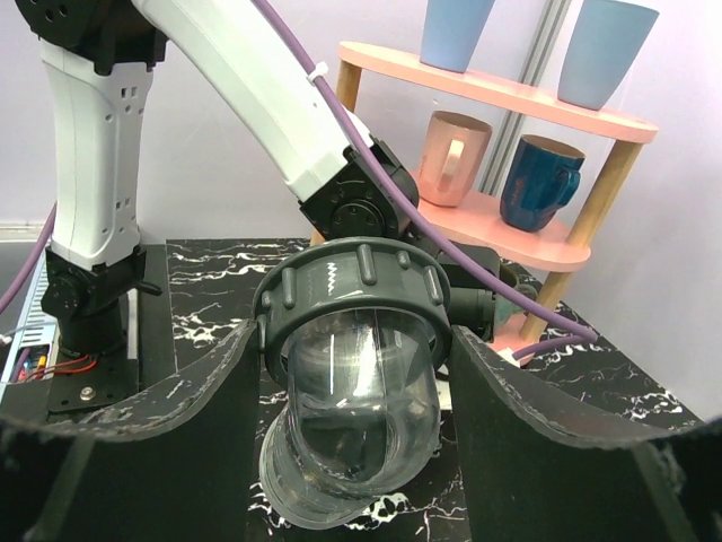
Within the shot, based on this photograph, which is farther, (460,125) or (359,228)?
(460,125)

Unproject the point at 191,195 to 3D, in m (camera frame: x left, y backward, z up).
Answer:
(0.302, -0.763, 0.139)

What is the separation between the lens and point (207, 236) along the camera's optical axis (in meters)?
0.814

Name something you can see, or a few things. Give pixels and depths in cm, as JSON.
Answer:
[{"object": "coupling", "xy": [355, 384], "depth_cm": 11.6}]

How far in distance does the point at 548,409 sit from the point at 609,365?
0.742 metres

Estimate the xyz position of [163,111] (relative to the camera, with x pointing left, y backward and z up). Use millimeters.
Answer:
(311, -674, 253)

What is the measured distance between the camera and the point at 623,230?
2.431 feet

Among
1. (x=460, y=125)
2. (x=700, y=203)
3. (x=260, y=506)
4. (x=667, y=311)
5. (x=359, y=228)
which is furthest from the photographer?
(x=667, y=311)

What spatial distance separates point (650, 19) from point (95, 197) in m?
0.574

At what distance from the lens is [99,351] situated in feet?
1.626

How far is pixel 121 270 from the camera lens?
1.483 ft

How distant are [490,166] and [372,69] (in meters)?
0.547

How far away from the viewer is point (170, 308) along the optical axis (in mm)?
611

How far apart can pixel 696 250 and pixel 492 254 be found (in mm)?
513

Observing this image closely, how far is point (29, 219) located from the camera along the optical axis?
2.288 feet

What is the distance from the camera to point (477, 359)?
10.6 cm

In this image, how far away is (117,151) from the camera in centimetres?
37.1

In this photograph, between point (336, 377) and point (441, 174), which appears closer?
point (336, 377)
